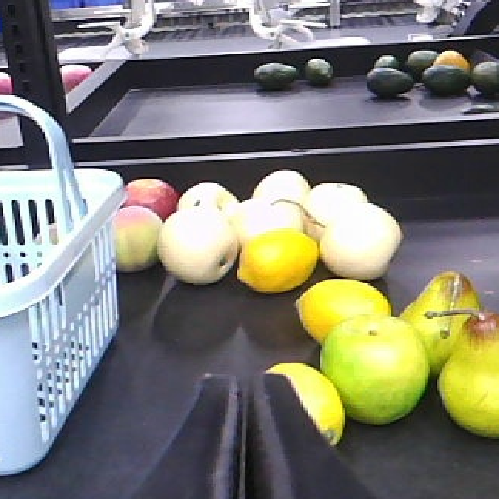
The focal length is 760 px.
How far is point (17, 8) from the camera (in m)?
0.99
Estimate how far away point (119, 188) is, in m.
0.67
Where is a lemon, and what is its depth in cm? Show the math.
Pixel: (314, 391)
Endpoints: (288, 364), (342, 427)
Size in pixels = √((342 − 288)² + (427 − 364)²) = 83 px
True size ≈ 6.1 cm
Depth = focal length × true size ÷ size in pixels = 760 × 6.1 ÷ 83 = 55.9 cm
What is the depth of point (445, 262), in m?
0.83
